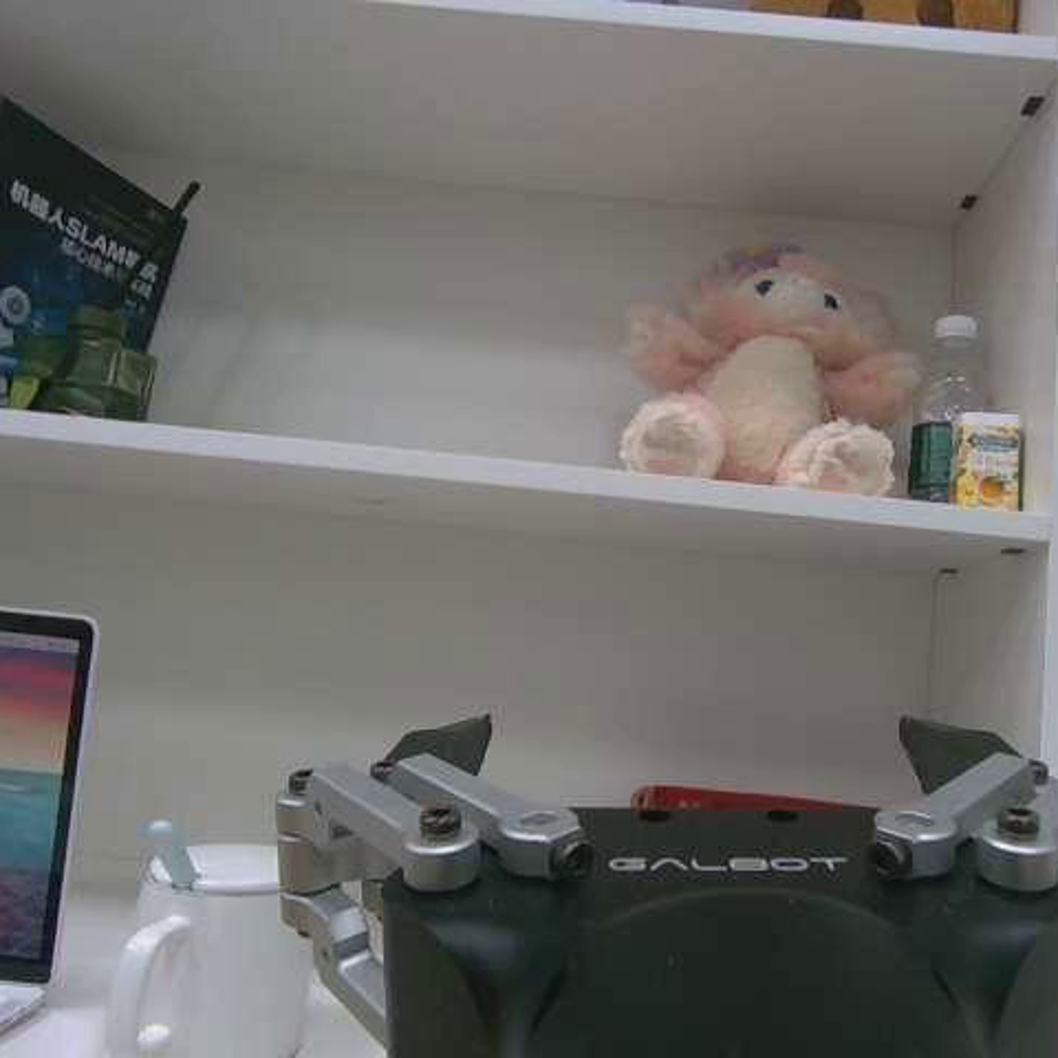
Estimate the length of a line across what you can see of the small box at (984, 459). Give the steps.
Physical size ≈ 4.7 cm
Opposite edges: (953, 458), (1021, 462)
Apparent size = √((1021 − 953)² + (462 − 458)²) = 68 px
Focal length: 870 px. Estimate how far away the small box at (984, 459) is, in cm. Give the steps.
Depth = focal length × physical size ÷ apparent size = 870 × 4.7 ÷ 68 = 60.1 cm
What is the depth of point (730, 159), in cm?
76.2
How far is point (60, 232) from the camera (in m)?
0.725
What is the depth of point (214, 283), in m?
0.841
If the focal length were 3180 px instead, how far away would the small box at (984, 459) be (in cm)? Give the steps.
Depth = focal length × physical size ÷ apparent size = 3180 × 4.7 ÷ 68 = 219.8 cm
